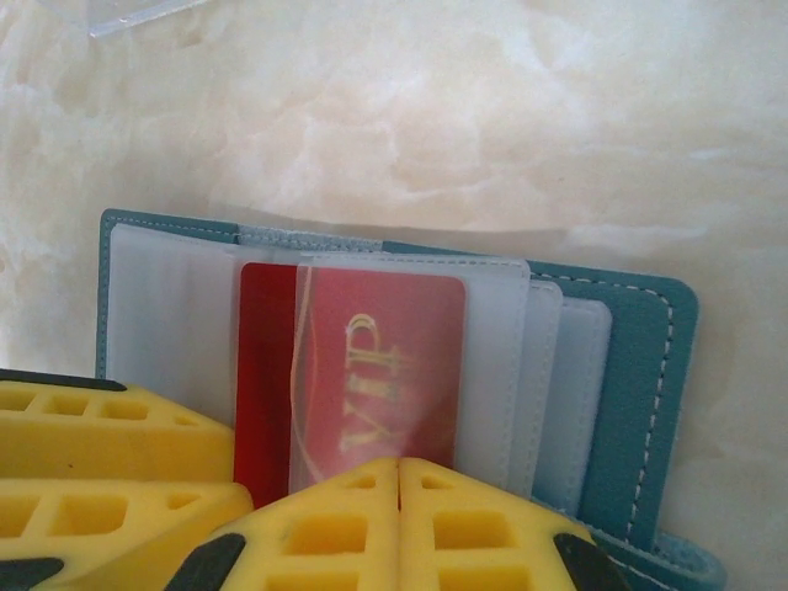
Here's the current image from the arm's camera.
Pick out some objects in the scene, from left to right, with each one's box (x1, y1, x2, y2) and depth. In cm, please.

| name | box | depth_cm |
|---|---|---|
| teal card holder | [96, 209, 726, 591] | 7.8 |
| red plastic card | [234, 263, 297, 507] | 10.8 |
| red plastic card | [293, 267, 465, 489] | 9.6 |

